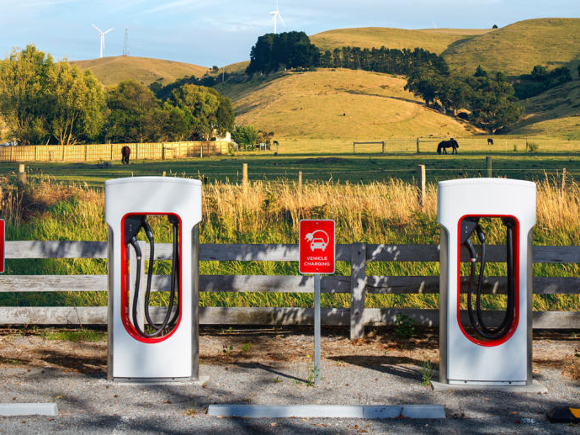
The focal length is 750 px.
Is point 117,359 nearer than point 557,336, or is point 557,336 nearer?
point 117,359

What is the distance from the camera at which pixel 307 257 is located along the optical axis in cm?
736

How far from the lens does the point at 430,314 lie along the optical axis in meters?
9.18

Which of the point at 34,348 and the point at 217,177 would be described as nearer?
the point at 34,348

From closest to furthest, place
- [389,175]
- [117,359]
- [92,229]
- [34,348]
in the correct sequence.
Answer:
[117,359], [34,348], [92,229], [389,175]

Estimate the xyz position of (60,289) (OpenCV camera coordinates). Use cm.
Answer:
(-282, 88, 922)

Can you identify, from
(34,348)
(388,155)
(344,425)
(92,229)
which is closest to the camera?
(344,425)

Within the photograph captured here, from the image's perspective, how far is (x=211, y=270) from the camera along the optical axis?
12.8m

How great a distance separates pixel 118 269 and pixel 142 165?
54.3 m

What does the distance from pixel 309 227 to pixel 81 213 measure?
40.7ft

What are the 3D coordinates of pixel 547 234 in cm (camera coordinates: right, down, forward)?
(525, 34, 1542)

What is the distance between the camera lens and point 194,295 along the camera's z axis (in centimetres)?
737

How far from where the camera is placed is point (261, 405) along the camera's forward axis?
647cm

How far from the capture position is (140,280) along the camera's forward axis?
7920 millimetres

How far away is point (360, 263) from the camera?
9.02 meters

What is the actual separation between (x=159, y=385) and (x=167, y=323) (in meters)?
0.64

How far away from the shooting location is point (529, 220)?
23.9 feet

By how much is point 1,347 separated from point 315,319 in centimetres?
388

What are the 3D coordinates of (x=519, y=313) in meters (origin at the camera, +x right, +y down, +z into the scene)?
(2.21, 0.92, 7.27)

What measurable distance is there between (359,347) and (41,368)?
356cm

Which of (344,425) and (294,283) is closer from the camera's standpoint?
(344,425)

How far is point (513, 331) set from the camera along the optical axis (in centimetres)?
727

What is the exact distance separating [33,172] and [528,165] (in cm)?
3352
